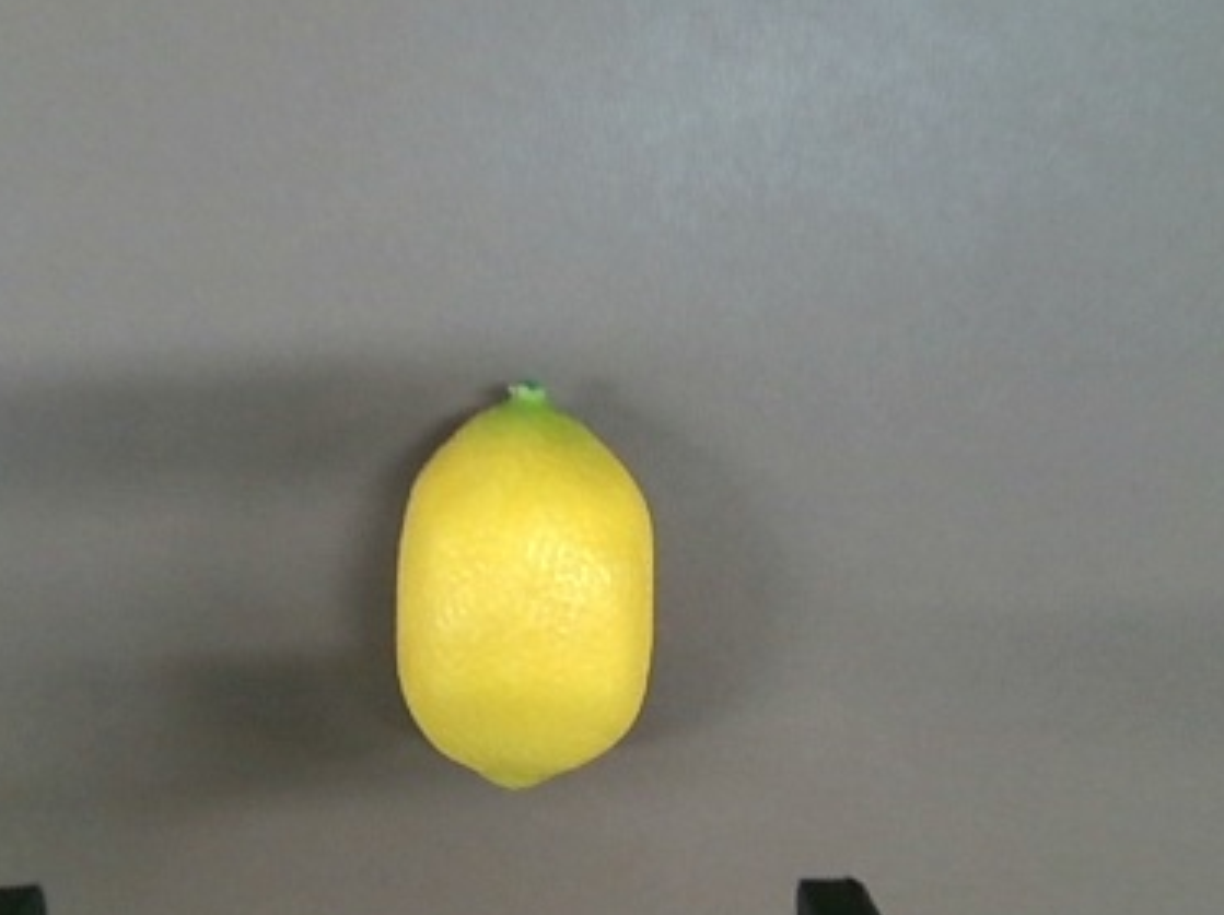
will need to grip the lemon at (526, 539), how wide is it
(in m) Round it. 0.06 metres.
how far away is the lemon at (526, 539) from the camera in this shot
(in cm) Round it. 27 centimetres.
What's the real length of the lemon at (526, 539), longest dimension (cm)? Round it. 9 centimetres.
